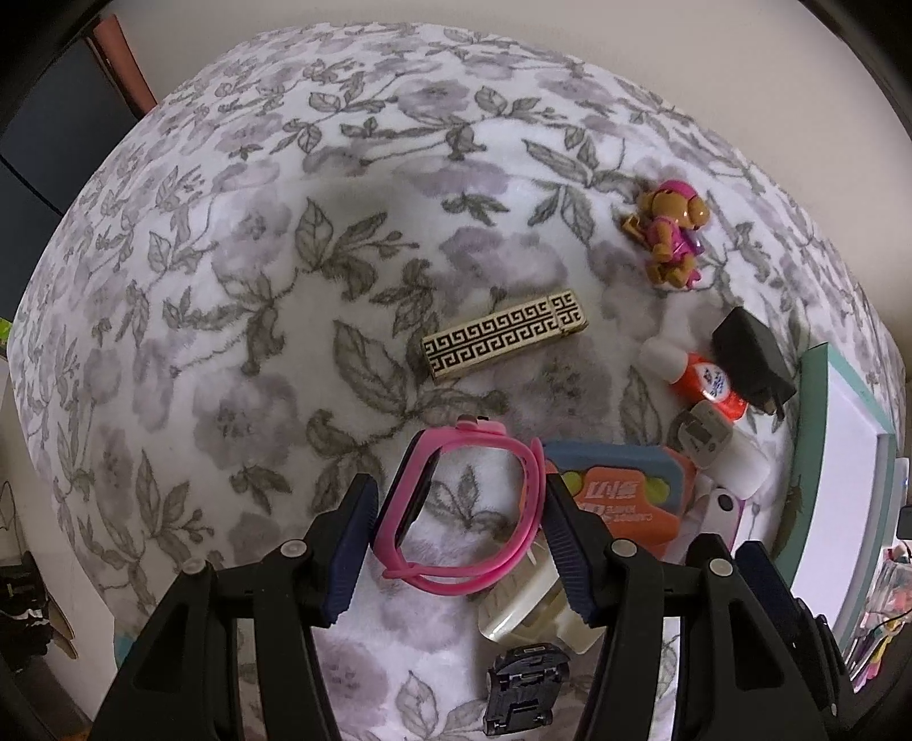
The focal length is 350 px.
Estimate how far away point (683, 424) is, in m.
0.158
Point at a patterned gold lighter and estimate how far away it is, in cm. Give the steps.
Pixel: (495, 336)
Edge pixels: (496, 312), (511, 353)
Apparent size = sqrt((511 - 496)**2 + (353 - 312)**2) = 44 px
Real size ~ 2.0 cm
Distance from the camera = focal length * real size / apparent size = 350 * 2.0 / 44 = 15.9 cm
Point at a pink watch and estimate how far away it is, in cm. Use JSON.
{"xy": [410, 489], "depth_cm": 10.2}
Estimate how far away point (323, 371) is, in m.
0.165
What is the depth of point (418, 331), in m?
0.170
